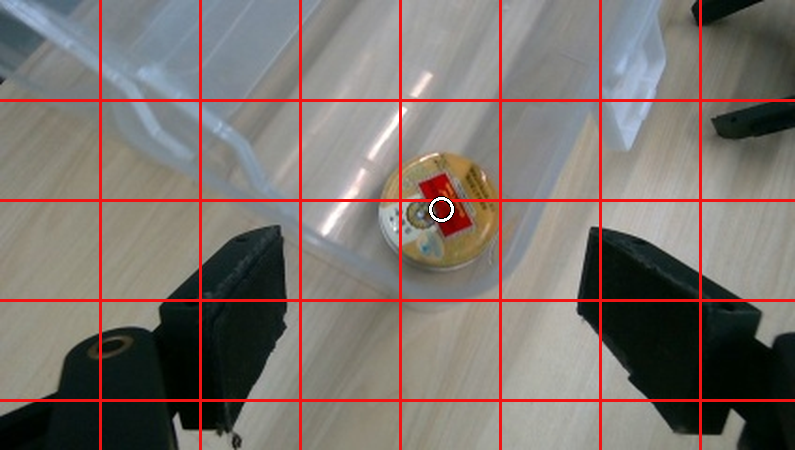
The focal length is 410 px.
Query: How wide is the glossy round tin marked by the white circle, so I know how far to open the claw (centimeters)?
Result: Approximately 6.9 cm.
